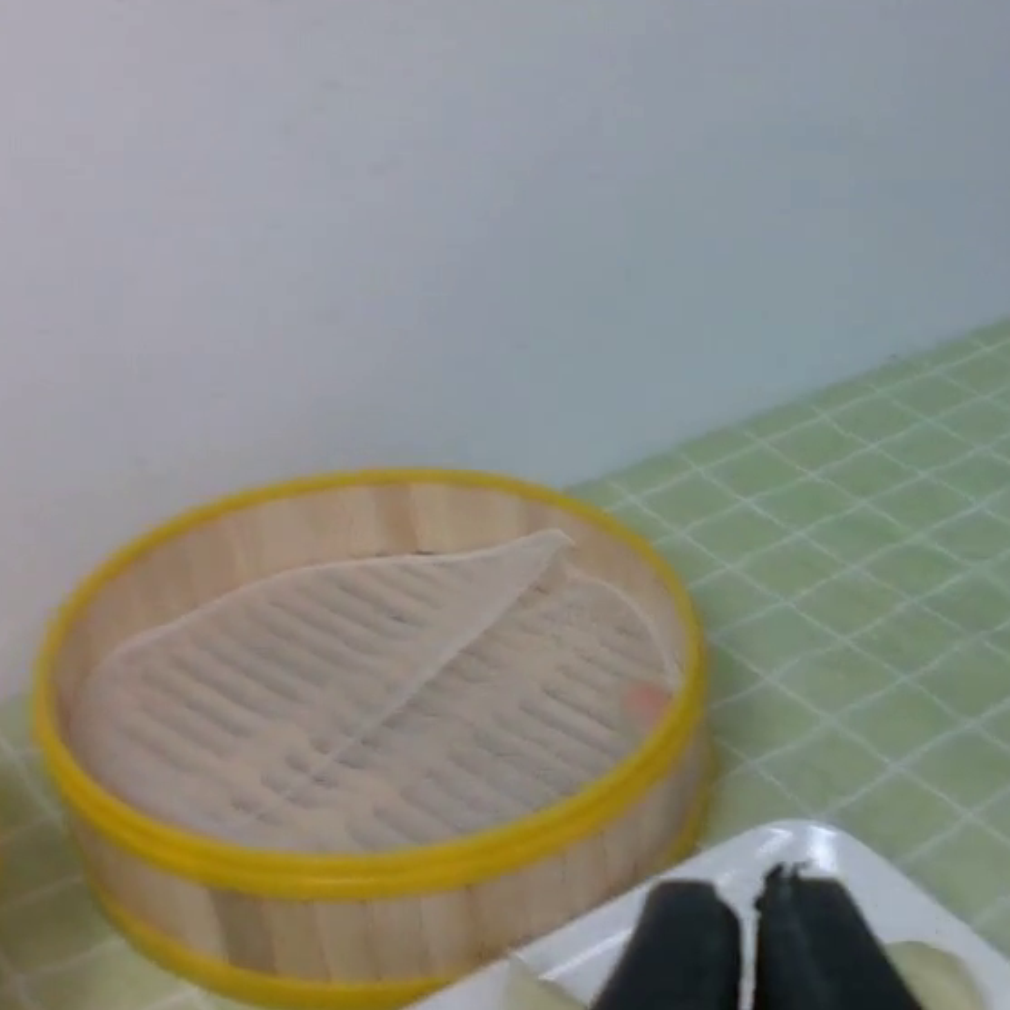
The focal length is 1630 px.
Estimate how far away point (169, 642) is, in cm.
70.4
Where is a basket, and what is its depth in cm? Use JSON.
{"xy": [369, 677], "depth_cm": 68.8}
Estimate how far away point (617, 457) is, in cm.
88.5
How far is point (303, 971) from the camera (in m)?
0.57
